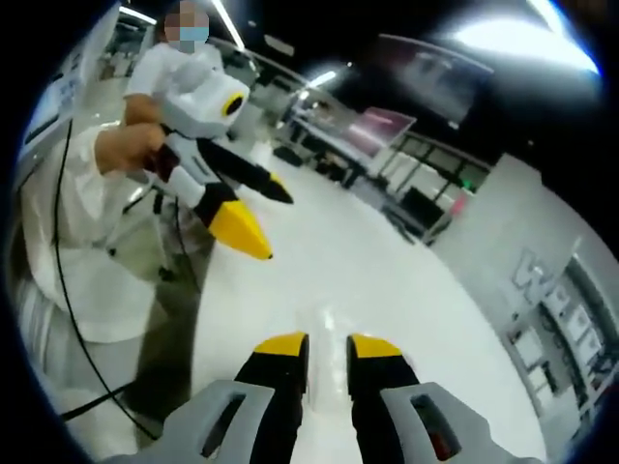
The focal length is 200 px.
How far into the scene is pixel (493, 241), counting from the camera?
Approximately 2022 mm.
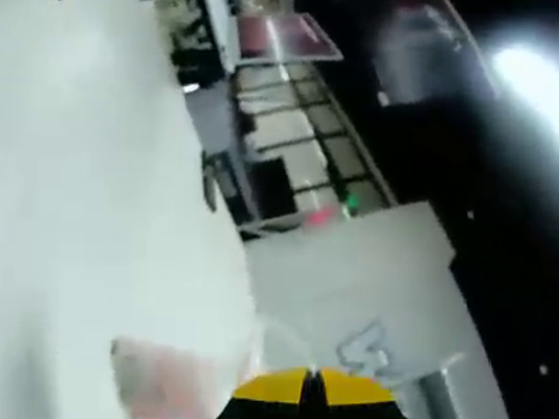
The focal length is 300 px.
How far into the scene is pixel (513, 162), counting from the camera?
Approximately 1893 mm.
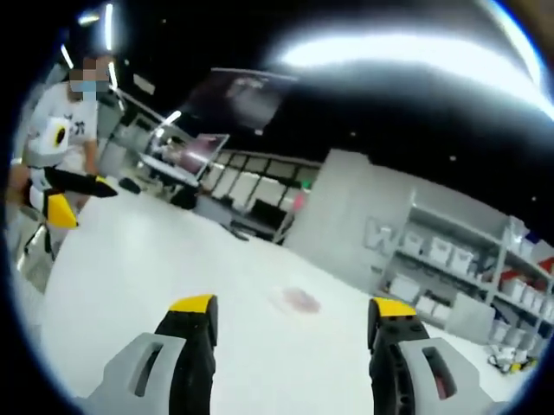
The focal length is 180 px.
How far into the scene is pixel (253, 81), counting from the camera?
Approximately 719 mm.
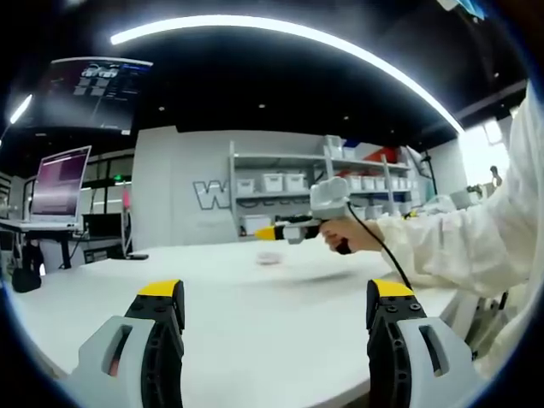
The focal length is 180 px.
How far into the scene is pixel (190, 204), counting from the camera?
Approximately 2753 mm.
